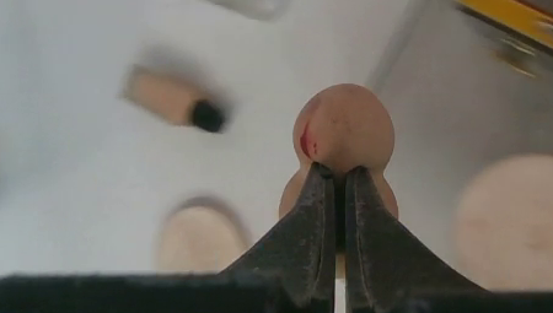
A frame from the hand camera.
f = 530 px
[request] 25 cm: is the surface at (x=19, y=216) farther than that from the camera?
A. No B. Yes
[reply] B
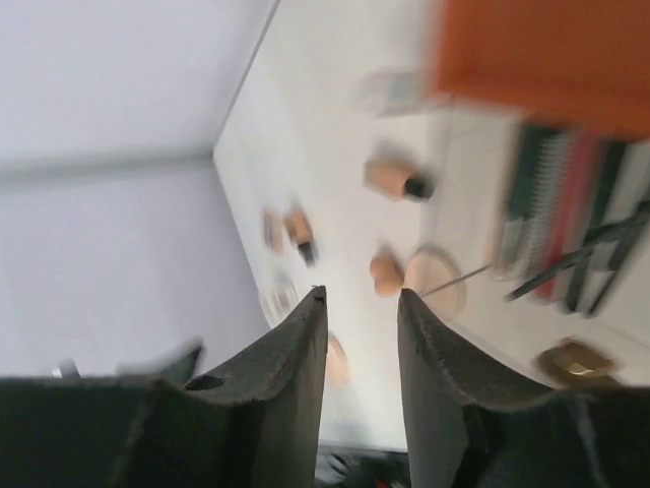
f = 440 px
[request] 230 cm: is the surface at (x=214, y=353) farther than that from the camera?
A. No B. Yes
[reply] A
